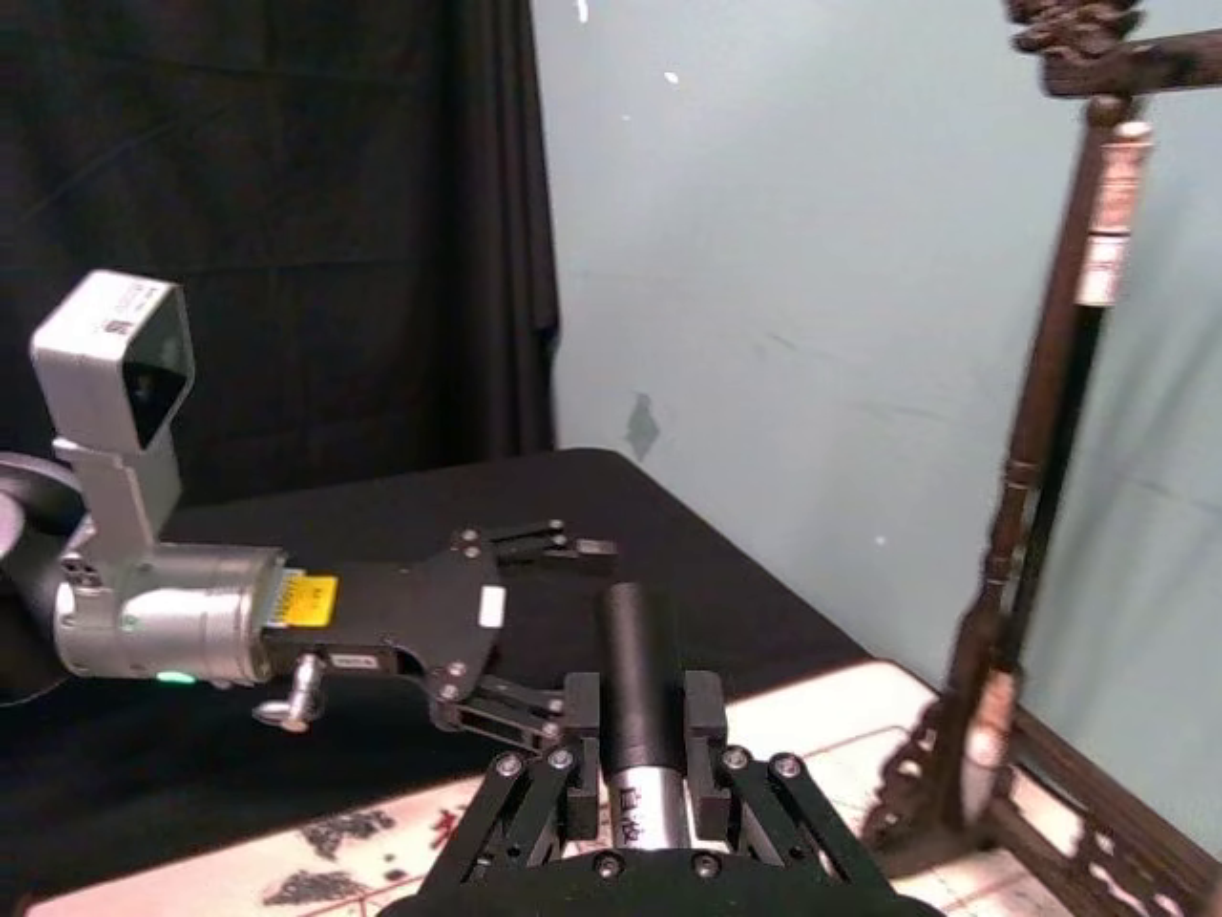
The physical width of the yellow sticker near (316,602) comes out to 20 mm.
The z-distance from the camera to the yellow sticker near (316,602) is 308 mm.
